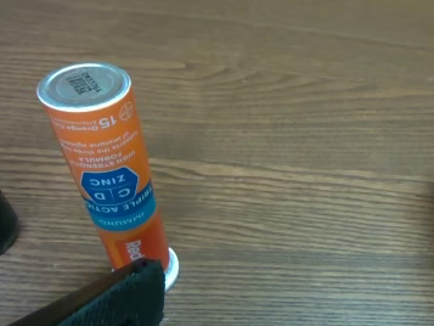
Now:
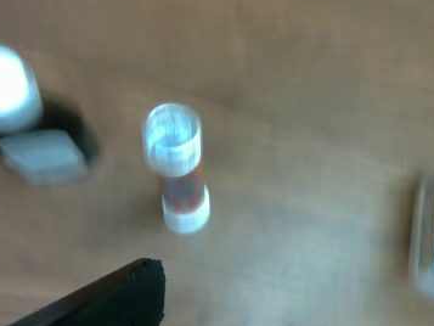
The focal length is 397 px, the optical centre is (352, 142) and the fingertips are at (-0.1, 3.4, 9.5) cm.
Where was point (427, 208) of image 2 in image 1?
out of view
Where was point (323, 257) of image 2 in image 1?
[347, 300]
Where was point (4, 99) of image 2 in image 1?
out of view
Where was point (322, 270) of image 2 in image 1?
[351, 318]
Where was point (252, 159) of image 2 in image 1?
[227, 206]
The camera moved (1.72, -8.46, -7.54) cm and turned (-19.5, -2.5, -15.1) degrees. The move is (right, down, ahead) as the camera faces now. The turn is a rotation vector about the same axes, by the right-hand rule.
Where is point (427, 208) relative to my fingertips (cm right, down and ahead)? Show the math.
Match in image 1: out of view, so can't triangulate
Depth: about 35.5 cm
Right of the camera = (x - centre x) * depth / focal length = (427 - 352) * 35.5 / 397 = 6.7 cm
Down from the camera = (y - centre y) * depth / focal length = (208 - 142) * 35.5 / 397 = 5.9 cm
From the fingertips = (right, down, depth) - fingertips = (6.7, 5.9, 35.5) - (-0.1, 3.4, 9.5) = (6.8, 2.5, 26.0) cm
If I closed now, would that point be between the fingertips? no
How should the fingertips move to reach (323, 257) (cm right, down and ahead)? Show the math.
Match in image 1: (347, 300)
Lens distortion: small
With the camera's turn undone = (347, 300) rotated by (19.5, 2.5, 15.1) degrees = (343, 155)
Shift in y = 155 - 257 = -102 px
Pixels from centre = 155 - 142 = 13 px
Depth = (focal length * move down - pixels from centre * move ahead) / shift = (397 * (-8.46) - 13 * (-7.54)) / (-102) = (-3358.62 - (-98.02)) / (-102) = -3260.6 / (-102) = 32.0 cm
Right of the camera = (x - centre x) * depth / focal length = (323 - 352) * 32.0 / 397 = -2.3 cm
Down from the camera = (y - centre y) * depth / focal length = (257 - 142) * 32.0 / 397 = 9.3 cm
From the fingertips = (right, down, depth) - fingertips = (-2.3, 9.3, 32.0) - (-0.1, 3.4, 9.5) = (-2.2, 5.9, 22.5) cm
If I closed now, would that point be between the fingertips? no
